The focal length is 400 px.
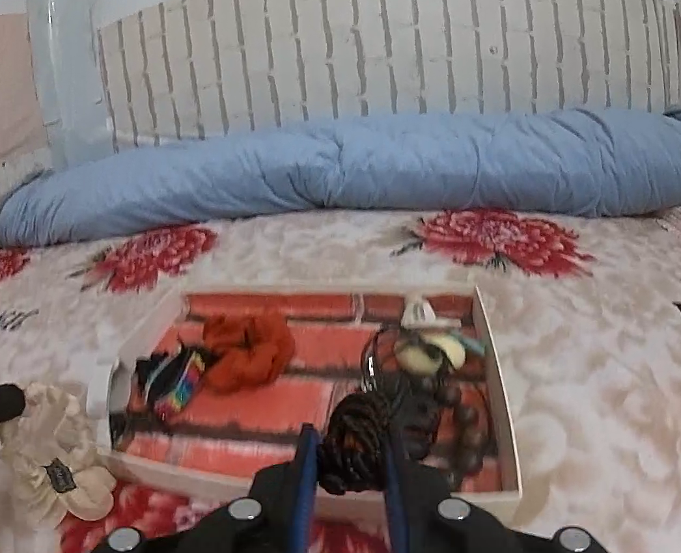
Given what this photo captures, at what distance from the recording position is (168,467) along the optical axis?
0.698ft

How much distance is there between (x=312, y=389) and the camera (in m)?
0.316

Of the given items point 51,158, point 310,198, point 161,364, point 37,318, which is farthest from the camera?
point 51,158

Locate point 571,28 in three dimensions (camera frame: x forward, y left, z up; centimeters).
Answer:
(84.5, -64.2, 73.9)

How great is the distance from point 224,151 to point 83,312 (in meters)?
0.437

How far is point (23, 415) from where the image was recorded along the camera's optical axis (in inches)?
6.58

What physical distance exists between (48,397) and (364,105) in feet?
3.444

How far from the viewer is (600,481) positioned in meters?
0.195

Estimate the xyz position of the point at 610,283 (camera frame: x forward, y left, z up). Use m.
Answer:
(0.422, -0.337, 0.002)

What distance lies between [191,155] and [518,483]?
0.836 meters

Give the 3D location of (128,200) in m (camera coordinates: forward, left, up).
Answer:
(0.759, 0.446, 0.173)

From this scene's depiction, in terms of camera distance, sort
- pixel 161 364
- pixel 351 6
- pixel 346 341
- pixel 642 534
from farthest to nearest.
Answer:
1. pixel 351 6
2. pixel 346 341
3. pixel 161 364
4. pixel 642 534

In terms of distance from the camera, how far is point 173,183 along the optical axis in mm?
752

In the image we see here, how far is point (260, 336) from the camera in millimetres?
334

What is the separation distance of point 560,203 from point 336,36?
73.8cm

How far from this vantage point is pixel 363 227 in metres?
0.648

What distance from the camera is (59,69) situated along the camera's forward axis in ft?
3.305

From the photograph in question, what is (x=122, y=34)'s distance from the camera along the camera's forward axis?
97.9cm

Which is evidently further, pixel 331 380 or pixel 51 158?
pixel 51 158

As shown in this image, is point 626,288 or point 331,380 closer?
point 331,380

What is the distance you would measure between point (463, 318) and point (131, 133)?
1215 millimetres

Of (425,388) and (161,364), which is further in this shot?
(161,364)

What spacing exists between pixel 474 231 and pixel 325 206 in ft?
0.923
